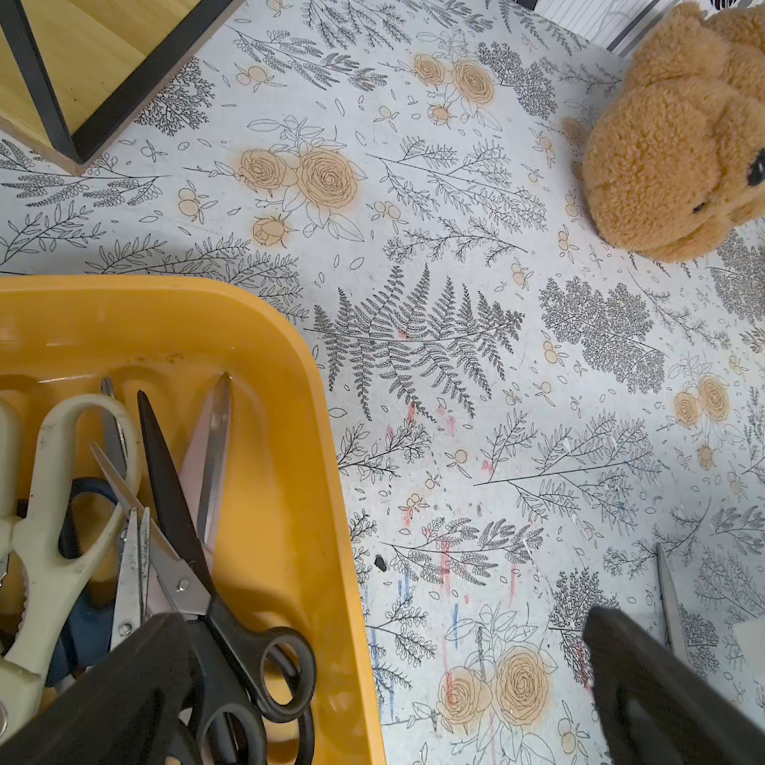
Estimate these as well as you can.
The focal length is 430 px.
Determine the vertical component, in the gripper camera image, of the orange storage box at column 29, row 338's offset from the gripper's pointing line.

2.6 centimetres up

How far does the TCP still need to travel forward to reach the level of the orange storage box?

9.9 centimetres

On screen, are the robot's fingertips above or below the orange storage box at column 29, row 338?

below

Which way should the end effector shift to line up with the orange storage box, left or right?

left

